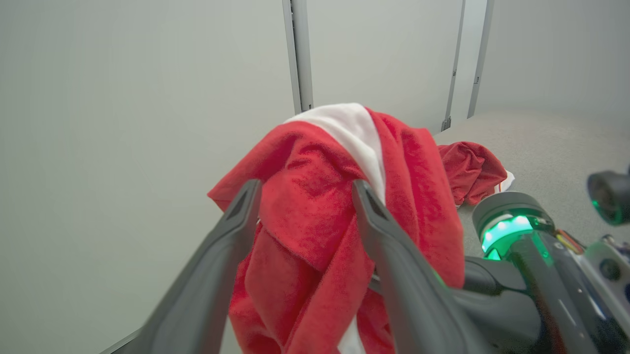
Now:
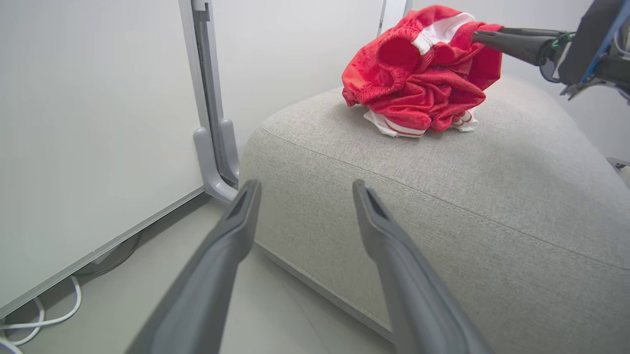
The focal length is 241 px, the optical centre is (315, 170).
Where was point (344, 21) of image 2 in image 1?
[416, 82]
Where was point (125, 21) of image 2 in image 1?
[267, 126]
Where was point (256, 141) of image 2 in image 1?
hidden
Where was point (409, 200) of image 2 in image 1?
hidden
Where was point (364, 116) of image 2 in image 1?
hidden
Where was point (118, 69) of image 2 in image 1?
hidden
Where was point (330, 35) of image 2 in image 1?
[403, 96]
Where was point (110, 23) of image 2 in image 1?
[259, 129]
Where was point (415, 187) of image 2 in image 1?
hidden
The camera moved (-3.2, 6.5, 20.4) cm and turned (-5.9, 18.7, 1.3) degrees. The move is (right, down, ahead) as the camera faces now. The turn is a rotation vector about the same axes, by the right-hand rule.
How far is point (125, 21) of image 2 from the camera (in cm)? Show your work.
Match in image 1: (267, 126)
Lens distortion: too large to triangulate
Depth: about 38.7 cm
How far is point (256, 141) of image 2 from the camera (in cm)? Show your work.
Match in image 1: hidden, so can't triangulate
Depth: about 39.7 cm
